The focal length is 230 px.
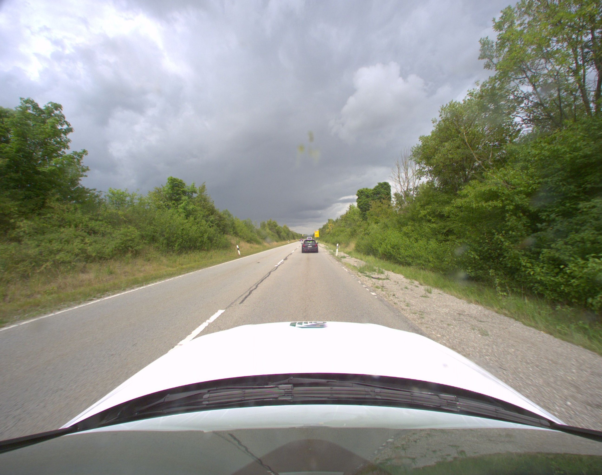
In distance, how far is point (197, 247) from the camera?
2042cm

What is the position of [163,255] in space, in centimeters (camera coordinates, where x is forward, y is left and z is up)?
(1548, 974, -133)

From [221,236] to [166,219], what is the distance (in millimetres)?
9820

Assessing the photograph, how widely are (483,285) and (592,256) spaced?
2851mm

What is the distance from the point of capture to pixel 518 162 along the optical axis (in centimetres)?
671

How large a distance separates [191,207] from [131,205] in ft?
15.0

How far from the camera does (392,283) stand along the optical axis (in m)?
7.58

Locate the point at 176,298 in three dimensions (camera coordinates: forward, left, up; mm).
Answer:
(5882, 3358, -1604)

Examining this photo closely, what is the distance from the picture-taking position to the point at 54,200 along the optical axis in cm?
1148

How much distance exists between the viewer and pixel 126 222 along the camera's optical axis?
53.1 ft

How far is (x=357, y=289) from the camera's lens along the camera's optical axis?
21.3 feet

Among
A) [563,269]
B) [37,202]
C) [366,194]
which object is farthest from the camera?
[366,194]

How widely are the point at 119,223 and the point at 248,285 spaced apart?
526 inches

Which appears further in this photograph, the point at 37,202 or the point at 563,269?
the point at 37,202

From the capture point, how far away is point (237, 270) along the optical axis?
1112 cm

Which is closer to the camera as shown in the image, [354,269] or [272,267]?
[354,269]

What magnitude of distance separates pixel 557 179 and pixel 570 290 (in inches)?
113

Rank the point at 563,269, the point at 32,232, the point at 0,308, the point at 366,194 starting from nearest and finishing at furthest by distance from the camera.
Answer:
the point at 563,269
the point at 0,308
the point at 32,232
the point at 366,194

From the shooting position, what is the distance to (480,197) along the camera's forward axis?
6.46m

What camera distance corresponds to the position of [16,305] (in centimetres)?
627

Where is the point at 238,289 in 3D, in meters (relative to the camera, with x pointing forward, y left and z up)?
(6.86, 2.02, -1.61)

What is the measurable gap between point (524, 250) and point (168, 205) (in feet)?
84.2

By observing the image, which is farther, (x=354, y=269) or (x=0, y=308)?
(x=354, y=269)
